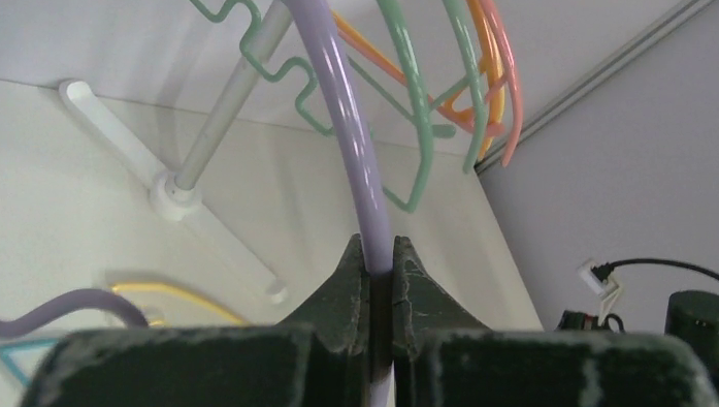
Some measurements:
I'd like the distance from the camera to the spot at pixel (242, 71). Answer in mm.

411

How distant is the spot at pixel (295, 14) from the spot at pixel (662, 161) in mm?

889

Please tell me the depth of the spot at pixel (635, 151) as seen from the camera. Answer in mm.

806

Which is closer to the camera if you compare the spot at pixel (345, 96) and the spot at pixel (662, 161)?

spot at pixel (345, 96)

